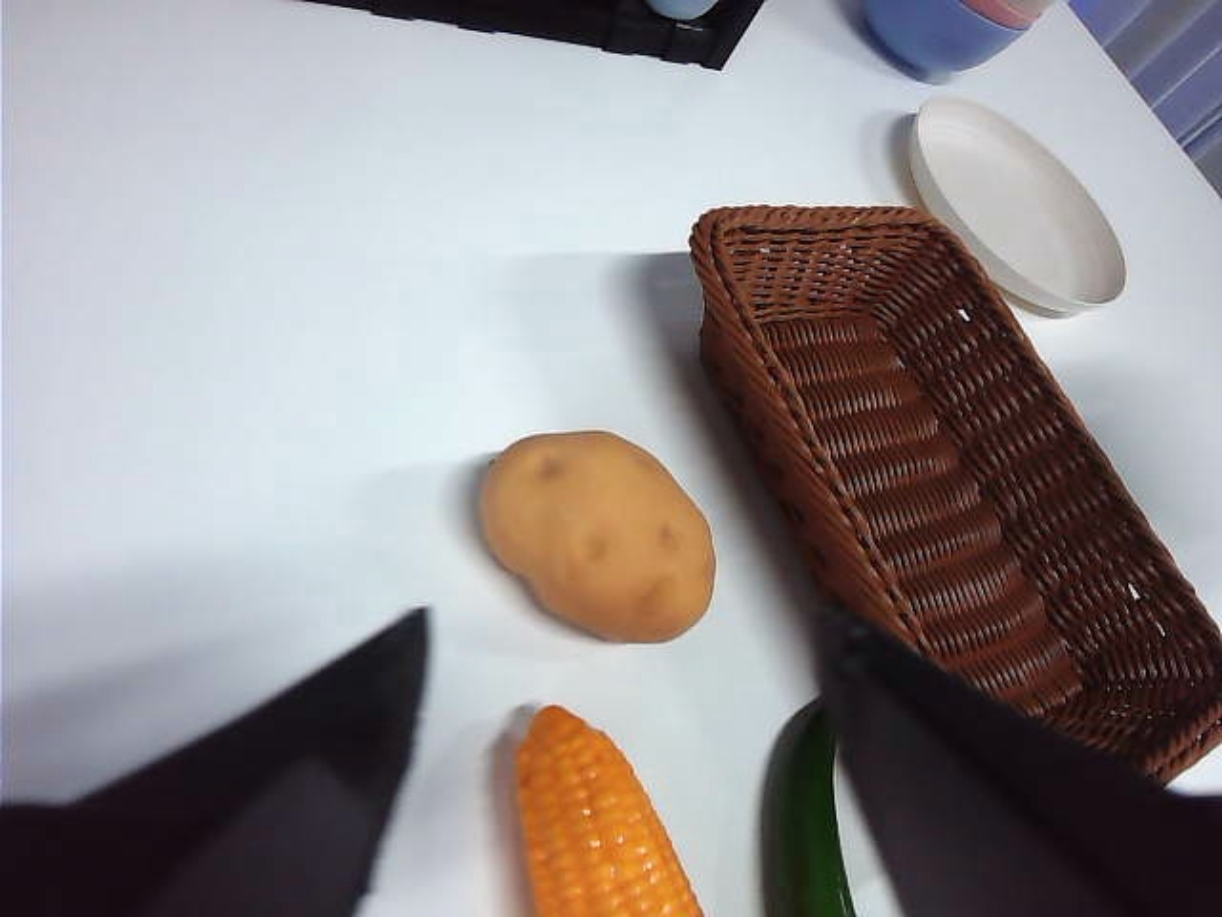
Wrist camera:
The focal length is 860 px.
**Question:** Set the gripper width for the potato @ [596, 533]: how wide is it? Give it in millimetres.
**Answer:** 91 mm

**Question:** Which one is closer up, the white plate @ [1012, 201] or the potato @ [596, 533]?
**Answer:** the potato

